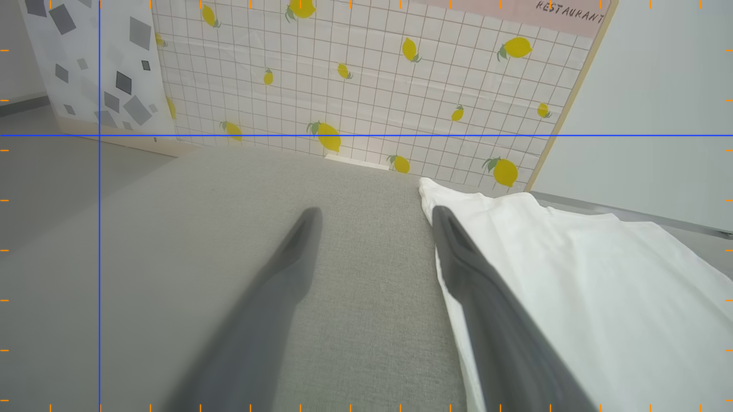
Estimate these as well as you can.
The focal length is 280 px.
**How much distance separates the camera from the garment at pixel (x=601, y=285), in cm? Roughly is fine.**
approximately 26 cm

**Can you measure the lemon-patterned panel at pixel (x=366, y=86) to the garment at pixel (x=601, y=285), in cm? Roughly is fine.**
approximately 74 cm

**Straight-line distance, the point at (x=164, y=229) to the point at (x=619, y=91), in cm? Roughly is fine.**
approximately 122 cm

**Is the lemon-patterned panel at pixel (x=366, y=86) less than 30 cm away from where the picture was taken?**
no

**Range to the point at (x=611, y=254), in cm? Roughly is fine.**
approximately 30 cm

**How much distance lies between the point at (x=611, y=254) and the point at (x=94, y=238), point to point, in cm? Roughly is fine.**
approximately 52 cm

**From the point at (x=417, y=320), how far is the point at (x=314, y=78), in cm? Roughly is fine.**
approximately 80 cm

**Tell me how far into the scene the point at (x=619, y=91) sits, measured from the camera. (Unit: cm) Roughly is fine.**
approximately 86 cm

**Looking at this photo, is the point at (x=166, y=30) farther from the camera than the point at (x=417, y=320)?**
yes

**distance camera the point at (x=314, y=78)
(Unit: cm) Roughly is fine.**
approximately 83 cm

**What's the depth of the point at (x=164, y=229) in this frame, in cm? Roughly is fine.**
approximately 26 cm

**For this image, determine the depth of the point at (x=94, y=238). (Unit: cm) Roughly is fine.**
approximately 24 cm

